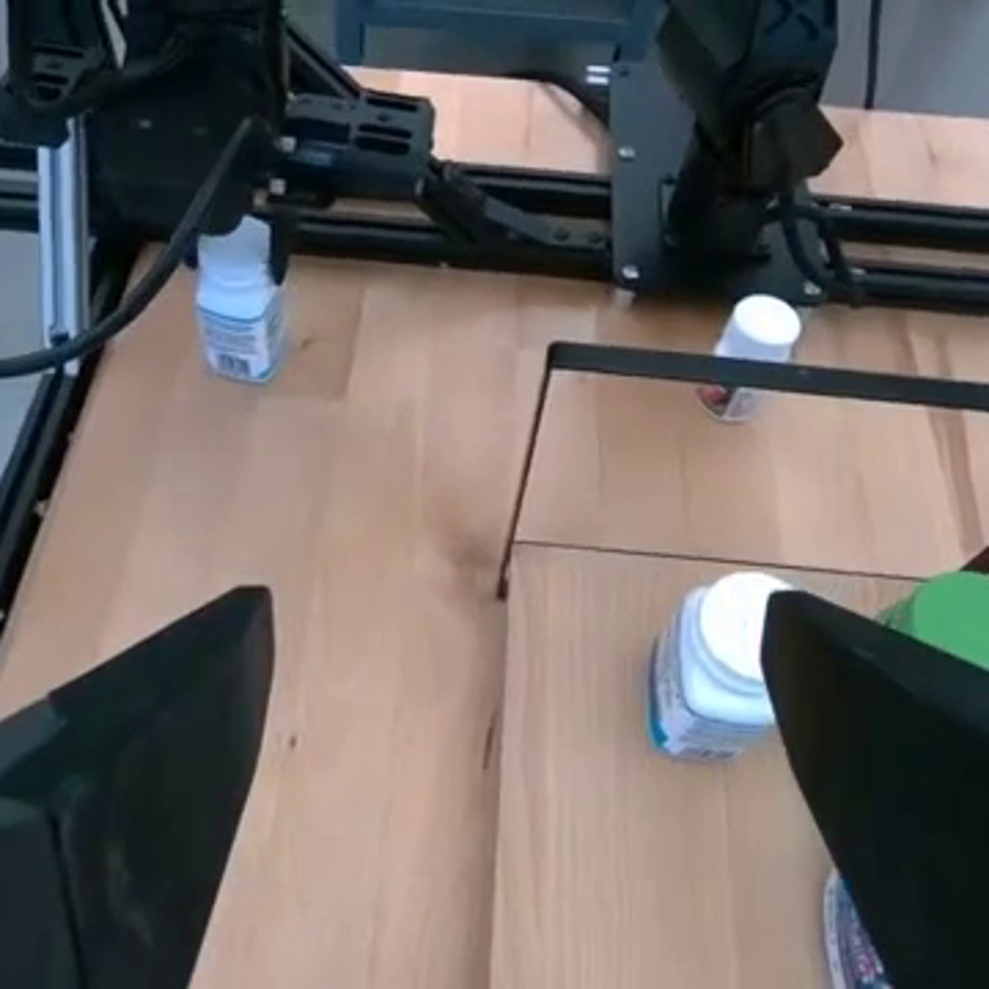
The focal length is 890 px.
> Is the separation between the white cap at (729, 608) and the tool tip below 380 millimetres? Yes or no?
yes
> gripper to the white-capped bottle at (243, 325): go left or go right? Tell me briefly.
Left, as far as I can tell.
> How far must you still advance to be level with the white-capped bottle at (243, 325)? Tell me briefly.
368 millimetres forward.
